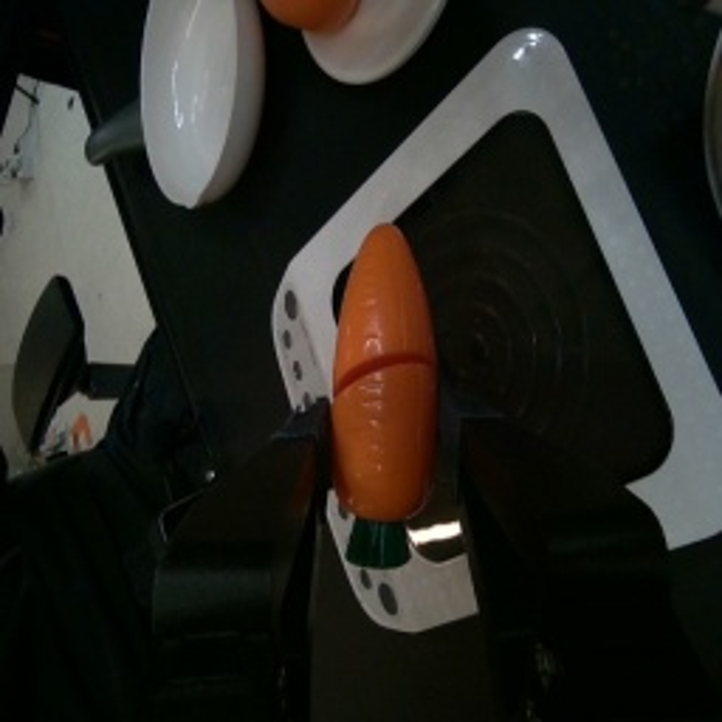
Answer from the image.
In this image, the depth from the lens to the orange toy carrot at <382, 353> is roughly 5 in.
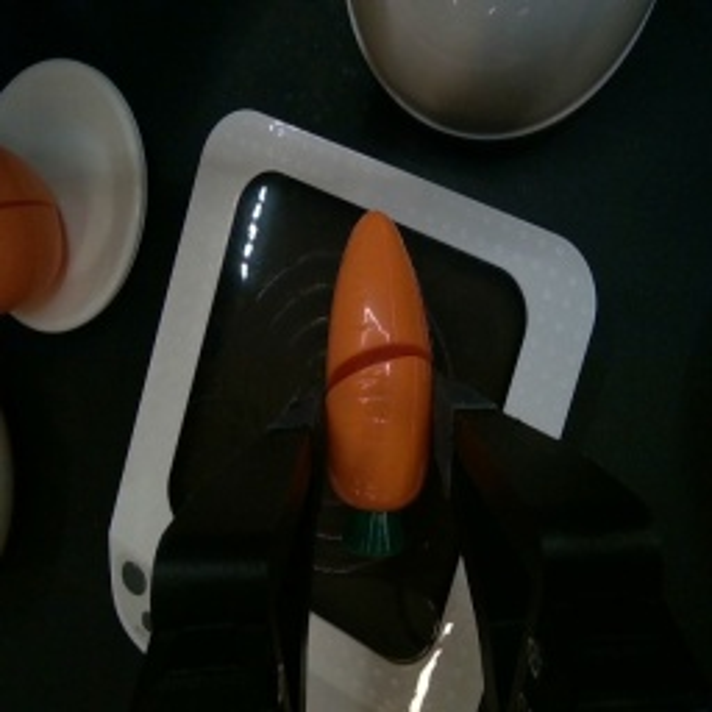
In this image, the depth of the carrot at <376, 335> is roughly 5 in.
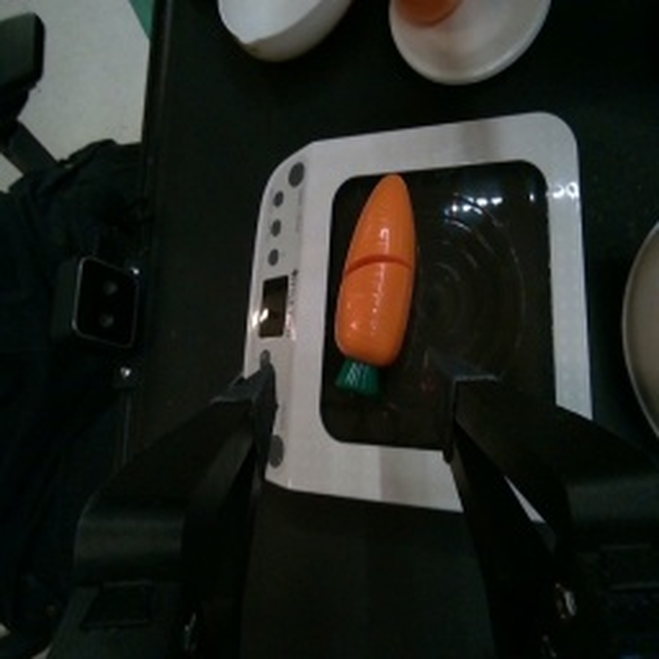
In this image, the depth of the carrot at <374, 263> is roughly 8 in.
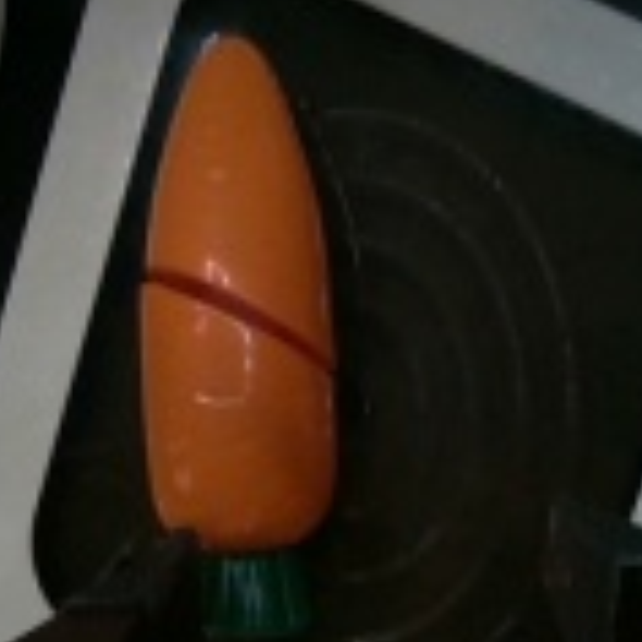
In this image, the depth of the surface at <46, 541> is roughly 8 in.
